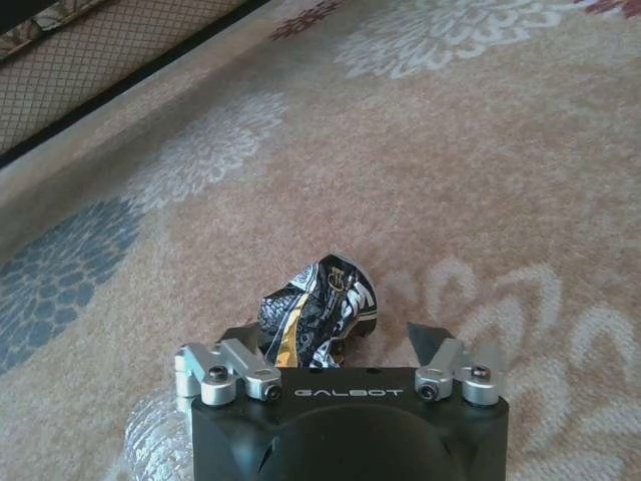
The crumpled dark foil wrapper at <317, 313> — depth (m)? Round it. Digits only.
0.24
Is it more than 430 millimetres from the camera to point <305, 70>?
Yes.
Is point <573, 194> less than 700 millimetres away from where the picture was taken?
Yes.
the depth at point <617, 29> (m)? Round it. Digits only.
0.41
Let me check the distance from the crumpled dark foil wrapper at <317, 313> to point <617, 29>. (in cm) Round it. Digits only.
44
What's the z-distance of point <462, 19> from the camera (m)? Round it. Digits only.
0.59
